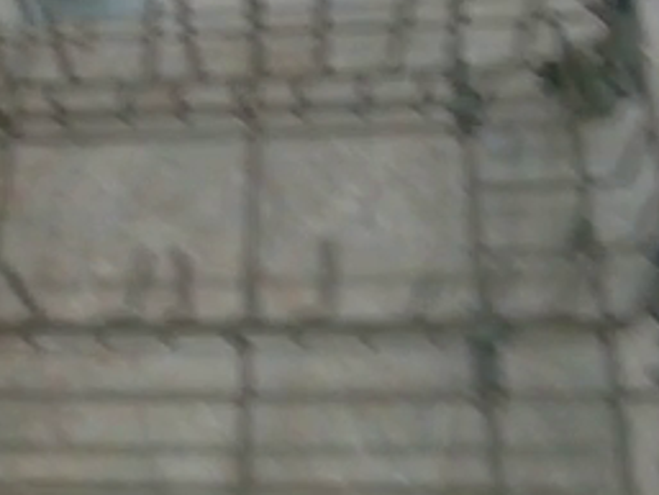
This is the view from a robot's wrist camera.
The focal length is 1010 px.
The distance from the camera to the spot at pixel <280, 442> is 40.5 centimeters.
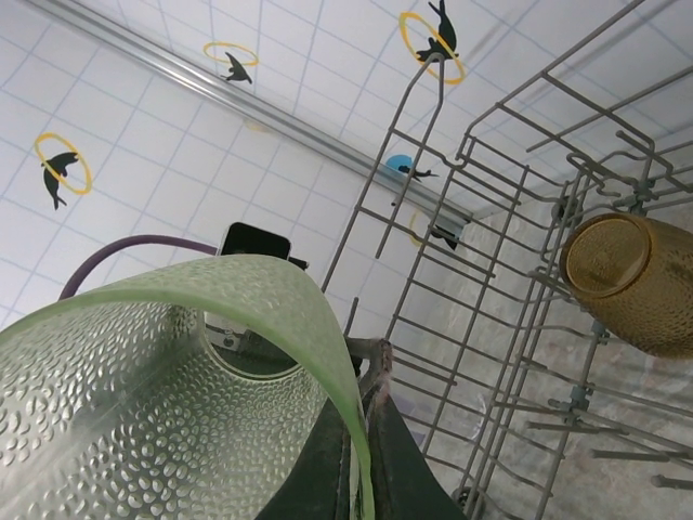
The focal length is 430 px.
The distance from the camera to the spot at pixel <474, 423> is 49.7 centimeters.
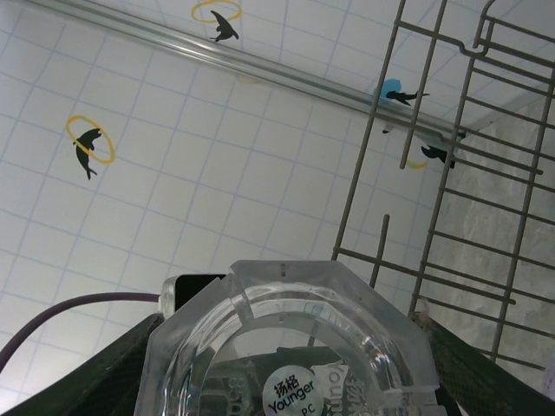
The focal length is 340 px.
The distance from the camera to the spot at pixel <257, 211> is 64.6 centimeters.
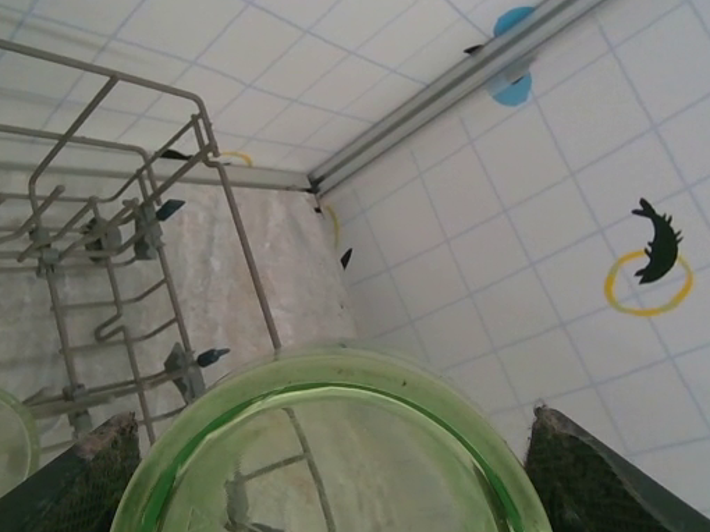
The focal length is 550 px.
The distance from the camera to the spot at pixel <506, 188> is 63.8 centimeters.
